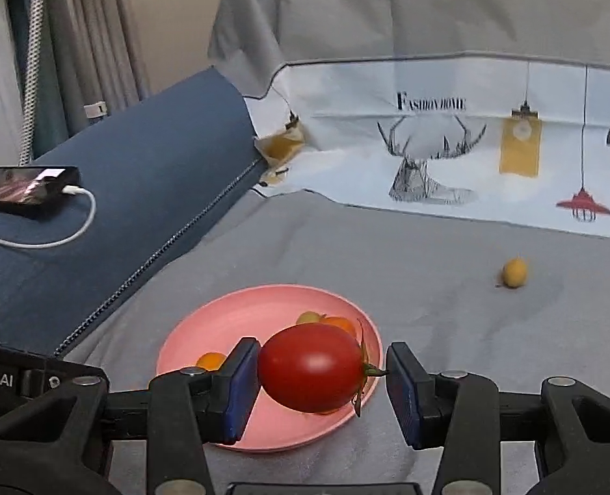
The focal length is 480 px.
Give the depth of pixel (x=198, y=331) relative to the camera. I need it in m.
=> 0.456 m
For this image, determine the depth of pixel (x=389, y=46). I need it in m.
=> 0.692 m
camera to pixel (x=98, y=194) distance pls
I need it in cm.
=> 47.5 cm
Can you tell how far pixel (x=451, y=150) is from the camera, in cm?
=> 68.9 cm
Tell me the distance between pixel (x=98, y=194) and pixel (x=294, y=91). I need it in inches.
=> 15.0 in
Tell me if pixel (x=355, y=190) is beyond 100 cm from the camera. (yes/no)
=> no
